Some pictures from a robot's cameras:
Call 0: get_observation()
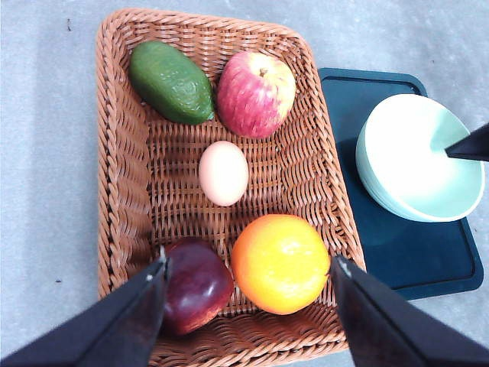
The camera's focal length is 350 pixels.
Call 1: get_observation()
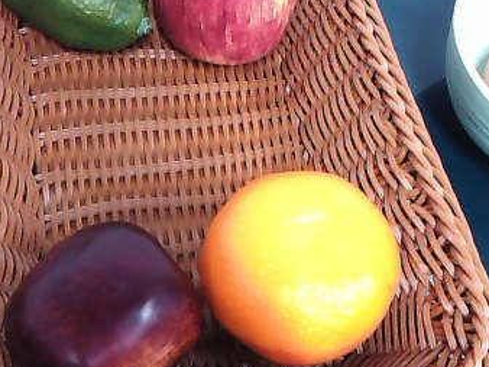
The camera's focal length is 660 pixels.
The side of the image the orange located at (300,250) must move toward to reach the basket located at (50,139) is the left.
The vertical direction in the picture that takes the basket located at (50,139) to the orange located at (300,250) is down.
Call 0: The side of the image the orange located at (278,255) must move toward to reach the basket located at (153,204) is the left.
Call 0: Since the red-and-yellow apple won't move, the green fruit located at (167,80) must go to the right in the image to meet it.
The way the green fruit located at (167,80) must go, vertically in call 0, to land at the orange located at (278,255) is down.
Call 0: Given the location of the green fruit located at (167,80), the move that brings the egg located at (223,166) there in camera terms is 0.047m left, 0.072m up and 0.002m back.
